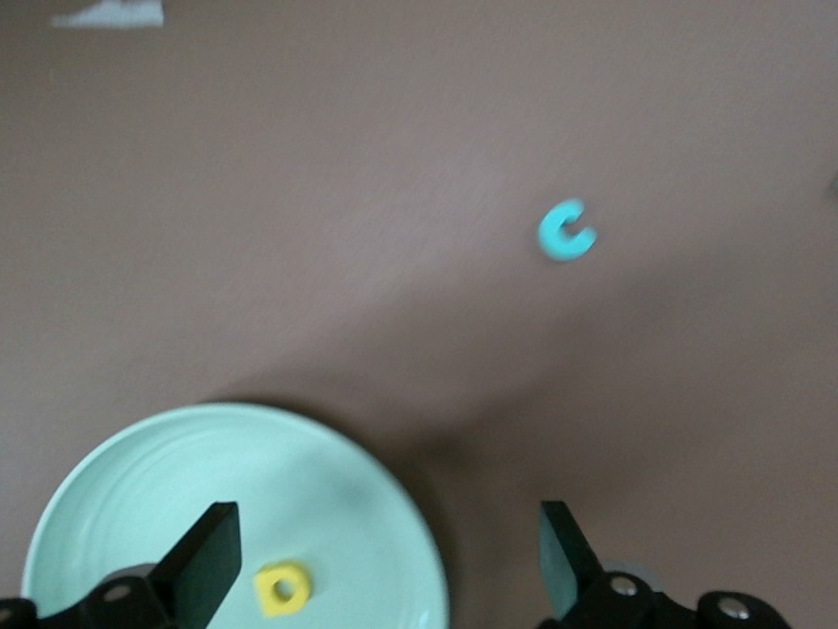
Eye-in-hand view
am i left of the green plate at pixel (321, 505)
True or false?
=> False.
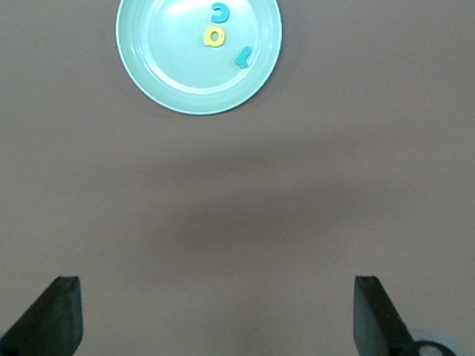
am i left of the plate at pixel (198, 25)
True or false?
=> False.
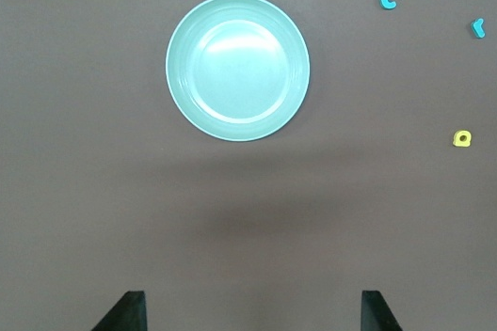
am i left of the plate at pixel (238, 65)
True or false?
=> False.
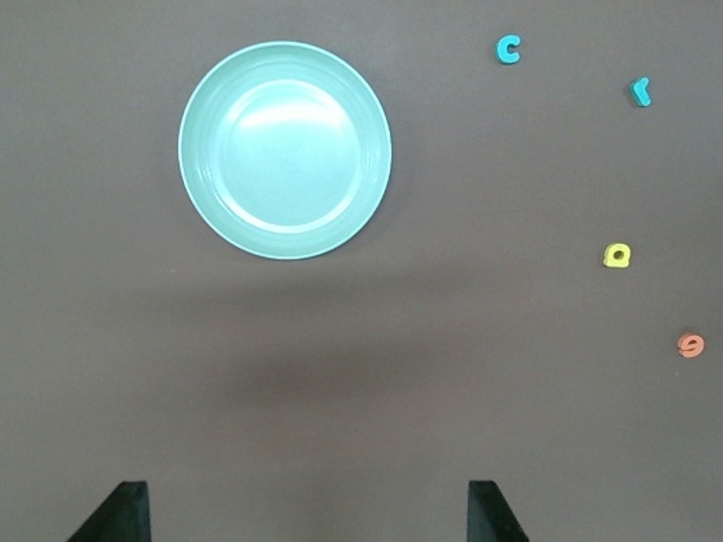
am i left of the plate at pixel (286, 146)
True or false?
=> False.
